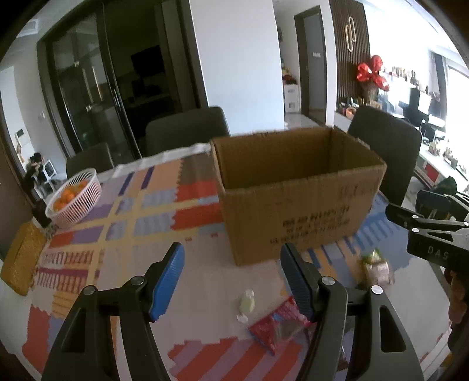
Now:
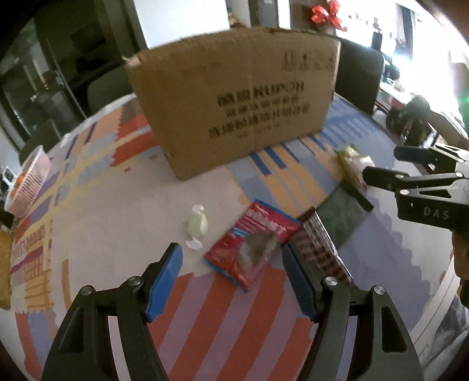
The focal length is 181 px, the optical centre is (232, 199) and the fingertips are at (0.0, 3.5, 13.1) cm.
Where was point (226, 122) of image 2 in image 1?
[284, 236]
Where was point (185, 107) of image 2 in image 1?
[259, 227]
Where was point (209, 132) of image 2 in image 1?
[270, 241]
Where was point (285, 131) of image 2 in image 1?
[326, 238]
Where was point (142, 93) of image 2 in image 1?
[229, 212]
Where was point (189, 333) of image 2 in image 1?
[223, 376]
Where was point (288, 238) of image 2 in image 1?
[309, 325]
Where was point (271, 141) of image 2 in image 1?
[314, 245]
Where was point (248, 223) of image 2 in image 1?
[285, 311]
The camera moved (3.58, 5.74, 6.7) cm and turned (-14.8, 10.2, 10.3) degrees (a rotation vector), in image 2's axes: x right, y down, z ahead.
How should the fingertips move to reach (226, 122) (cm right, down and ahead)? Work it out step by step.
Match in image 1: (284, 236)
Lens distortion: too large to triangulate
Depth ≈ 17.4 cm
Right of the camera ≈ -0.6 cm
Down from the camera ≈ -7.9 cm
From the fingertips = (right, down, depth) − fingertips = (-0.6, -7.9, 17.4) − (0.0, 3.5, 13.1) = (-0.6, -11.4, 4.3) cm
Between the fingers? no
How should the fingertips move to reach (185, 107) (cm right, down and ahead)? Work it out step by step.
Match in image 1: (259, 227)
Lens distortion: too large to triangulate
Depth ≈ 14.3 cm
Right of the camera ≈ -4.2 cm
Down from the camera ≈ -8.2 cm
From the fingertips = (right, down, depth) − fingertips = (-4.2, -8.2, 14.3) − (0.0, 3.5, 13.1) = (-4.2, -11.7, 1.2) cm
Between the fingers? no
